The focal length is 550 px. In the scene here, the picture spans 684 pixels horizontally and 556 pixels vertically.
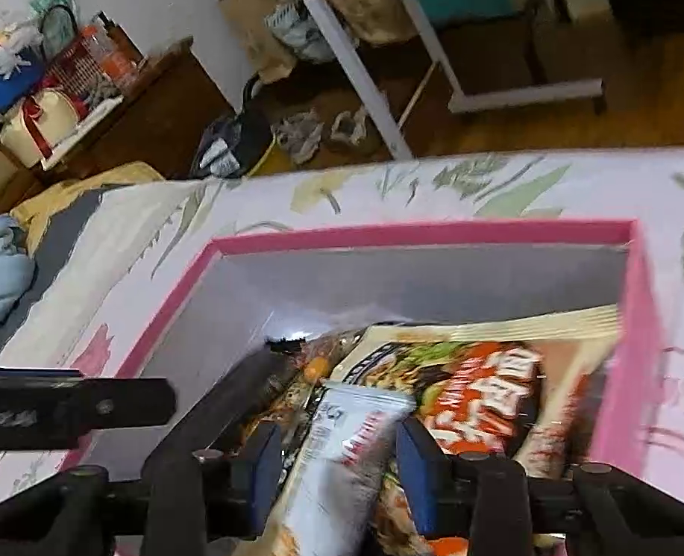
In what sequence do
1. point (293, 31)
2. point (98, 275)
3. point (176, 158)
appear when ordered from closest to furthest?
point (98, 275) → point (176, 158) → point (293, 31)

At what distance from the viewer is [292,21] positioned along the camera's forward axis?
1.516 m

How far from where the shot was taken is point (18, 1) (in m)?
1.210

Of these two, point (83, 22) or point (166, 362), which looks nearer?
point (166, 362)

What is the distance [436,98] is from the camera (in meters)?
1.309

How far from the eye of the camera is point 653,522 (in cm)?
6.9

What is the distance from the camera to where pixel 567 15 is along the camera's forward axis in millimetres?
1434

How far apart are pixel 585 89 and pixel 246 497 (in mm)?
1242

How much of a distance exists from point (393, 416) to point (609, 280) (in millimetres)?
122

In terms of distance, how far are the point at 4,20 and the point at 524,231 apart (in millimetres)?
1509

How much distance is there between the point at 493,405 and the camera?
20.1 cm

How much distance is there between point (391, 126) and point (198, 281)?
0.759 meters

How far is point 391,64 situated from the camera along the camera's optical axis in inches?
60.72

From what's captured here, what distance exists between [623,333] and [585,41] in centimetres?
144.7

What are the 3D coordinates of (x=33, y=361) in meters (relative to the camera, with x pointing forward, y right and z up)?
(0.683, -0.427, -0.111)

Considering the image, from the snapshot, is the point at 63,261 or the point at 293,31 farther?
the point at 293,31

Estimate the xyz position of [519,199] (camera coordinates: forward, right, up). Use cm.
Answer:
(41.8, 13.8, 6.2)

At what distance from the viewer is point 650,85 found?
42.95 inches

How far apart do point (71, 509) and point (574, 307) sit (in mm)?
253

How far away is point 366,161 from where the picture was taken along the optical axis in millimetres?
1432

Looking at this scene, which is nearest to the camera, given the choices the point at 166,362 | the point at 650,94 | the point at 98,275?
the point at 166,362

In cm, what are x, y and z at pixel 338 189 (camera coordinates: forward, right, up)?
(55.8, -0.4, 8.9)

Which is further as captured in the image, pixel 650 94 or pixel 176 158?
pixel 176 158
